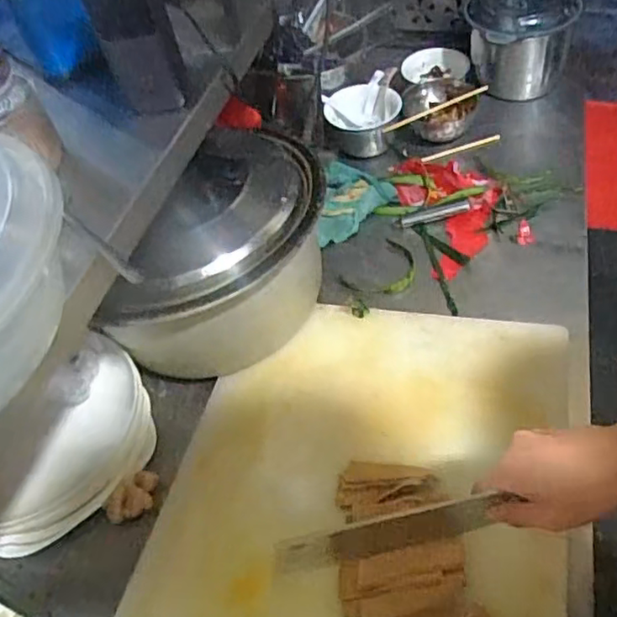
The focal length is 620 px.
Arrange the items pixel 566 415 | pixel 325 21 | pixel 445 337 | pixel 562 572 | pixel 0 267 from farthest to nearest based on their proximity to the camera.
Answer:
pixel 325 21, pixel 445 337, pixel 566 415, pixel 562 572, pixel 0 267

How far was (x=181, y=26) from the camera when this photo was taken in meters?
0.642

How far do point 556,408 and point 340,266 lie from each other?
342 millimetres

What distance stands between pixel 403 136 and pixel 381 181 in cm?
9.1

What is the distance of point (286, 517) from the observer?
651 mm

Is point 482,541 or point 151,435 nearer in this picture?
point 482,541

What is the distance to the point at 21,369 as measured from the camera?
403 mm

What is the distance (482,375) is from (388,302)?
0.543 feet

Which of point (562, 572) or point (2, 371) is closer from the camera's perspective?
point (2, 371)

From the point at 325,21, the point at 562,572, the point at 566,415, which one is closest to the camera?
the point at 562,572

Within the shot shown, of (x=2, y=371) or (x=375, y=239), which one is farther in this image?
(x=375, y=239)

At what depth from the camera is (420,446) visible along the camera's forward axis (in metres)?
0.677

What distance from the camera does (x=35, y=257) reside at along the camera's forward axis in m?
0.377

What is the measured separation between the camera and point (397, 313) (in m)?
0.755

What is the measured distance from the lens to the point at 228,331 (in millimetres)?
695

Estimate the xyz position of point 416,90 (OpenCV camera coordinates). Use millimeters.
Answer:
(175, -352, 975)

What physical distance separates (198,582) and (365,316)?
13.03 inches

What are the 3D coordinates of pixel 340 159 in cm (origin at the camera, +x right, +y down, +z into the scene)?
(5.3, -23.8, 98.0)

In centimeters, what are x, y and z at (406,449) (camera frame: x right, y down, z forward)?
(10.8, 15.2, 67.8)

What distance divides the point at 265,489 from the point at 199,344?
0.168 m

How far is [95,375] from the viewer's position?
70.8cm

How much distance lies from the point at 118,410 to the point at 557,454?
0.464 meters

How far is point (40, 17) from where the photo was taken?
61.1 centimetres
